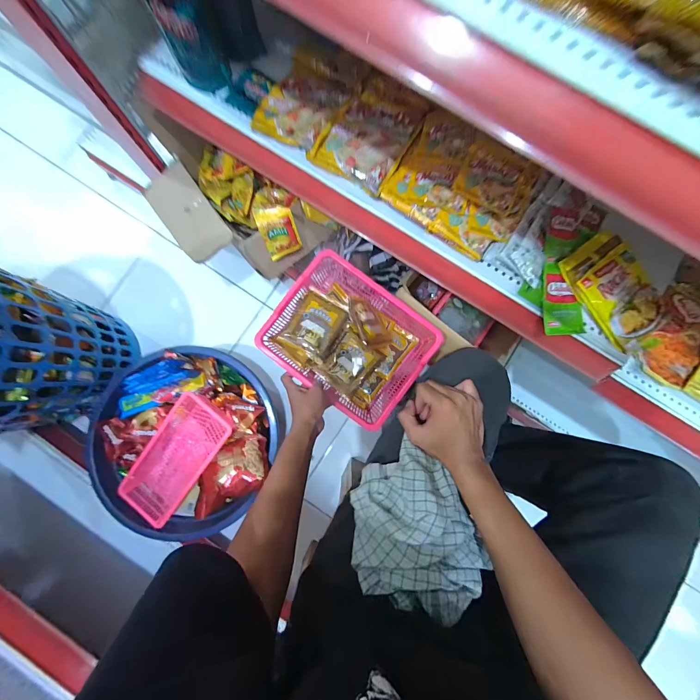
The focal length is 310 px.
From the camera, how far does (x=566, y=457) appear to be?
21.56 inches

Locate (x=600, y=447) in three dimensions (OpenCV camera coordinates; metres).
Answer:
(0.413, 0.160, 0.517)

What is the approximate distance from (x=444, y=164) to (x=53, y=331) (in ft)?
2.59

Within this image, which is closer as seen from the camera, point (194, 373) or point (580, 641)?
point (580, 641)

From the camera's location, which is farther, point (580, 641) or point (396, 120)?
point (396, 120)

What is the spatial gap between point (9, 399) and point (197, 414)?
30.8cm

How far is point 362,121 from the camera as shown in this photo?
1.566ft

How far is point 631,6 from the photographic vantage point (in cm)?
18.2

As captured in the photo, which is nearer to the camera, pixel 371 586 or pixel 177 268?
pixel 371 586

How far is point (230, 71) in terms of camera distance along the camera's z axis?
49.4cm

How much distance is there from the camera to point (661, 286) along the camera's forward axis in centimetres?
47.7

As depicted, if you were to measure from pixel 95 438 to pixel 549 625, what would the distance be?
900 mm

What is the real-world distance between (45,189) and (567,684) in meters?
2.13

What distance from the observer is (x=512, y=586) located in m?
0.30

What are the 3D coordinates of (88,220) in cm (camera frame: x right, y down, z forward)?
(-128.7, -63.7, 154.3)

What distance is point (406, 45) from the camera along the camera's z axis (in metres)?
0.23

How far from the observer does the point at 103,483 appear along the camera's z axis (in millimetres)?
731

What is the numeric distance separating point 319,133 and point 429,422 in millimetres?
444

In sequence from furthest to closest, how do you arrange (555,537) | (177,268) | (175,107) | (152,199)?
(177,268) > (152,199) > (175,107) > (555,537)

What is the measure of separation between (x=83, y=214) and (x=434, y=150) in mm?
1812

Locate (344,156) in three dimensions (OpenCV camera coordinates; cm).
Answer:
(-0.8, -28.4, 46.0)

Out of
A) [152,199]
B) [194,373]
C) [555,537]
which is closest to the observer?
[555,537]

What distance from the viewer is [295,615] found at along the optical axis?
1.351 ft
